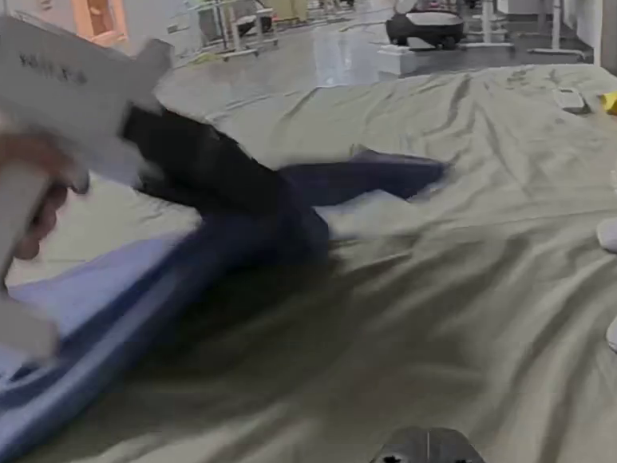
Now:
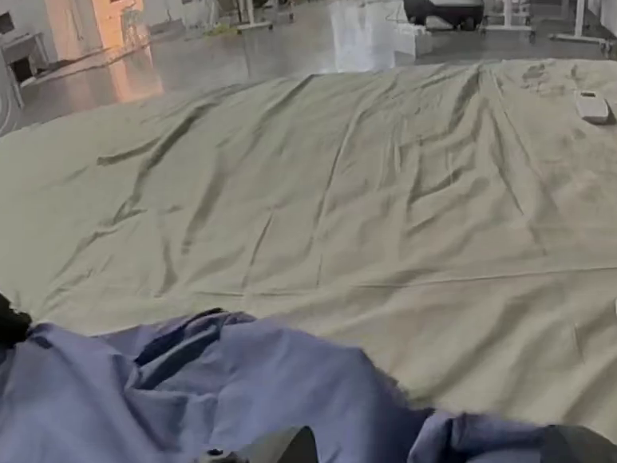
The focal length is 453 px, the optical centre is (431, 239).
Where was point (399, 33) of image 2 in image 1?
[382, 55]
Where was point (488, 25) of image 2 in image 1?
[468, 43]
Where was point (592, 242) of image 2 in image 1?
[575, 195]
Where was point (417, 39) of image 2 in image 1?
[401, 59]
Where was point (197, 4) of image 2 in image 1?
[182, 33]
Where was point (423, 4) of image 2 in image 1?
[405, 25]
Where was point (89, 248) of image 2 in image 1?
[138, 228]
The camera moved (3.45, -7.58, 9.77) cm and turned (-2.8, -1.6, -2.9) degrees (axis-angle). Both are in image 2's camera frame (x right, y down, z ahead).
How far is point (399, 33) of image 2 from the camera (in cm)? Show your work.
In image 1: (382, 55)
Lens distortion: too large to triangulate
Depth by eye ≈ 314.5 cm
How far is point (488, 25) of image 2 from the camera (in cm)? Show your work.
In image 1: (468, 43)
Lens distortion: too large to triangulate
Depth by eye ≈ 389.4 cm
